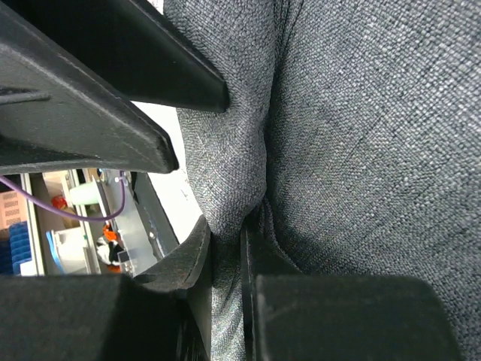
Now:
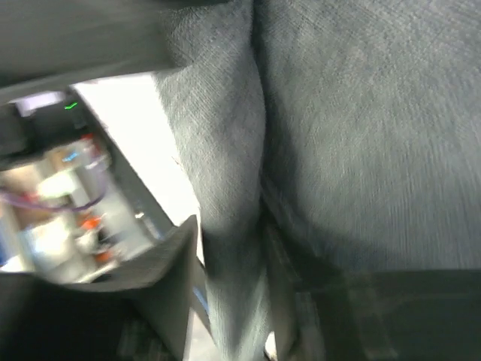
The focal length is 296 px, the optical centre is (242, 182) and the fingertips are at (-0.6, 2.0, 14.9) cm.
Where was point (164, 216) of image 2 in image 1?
[172, 239]
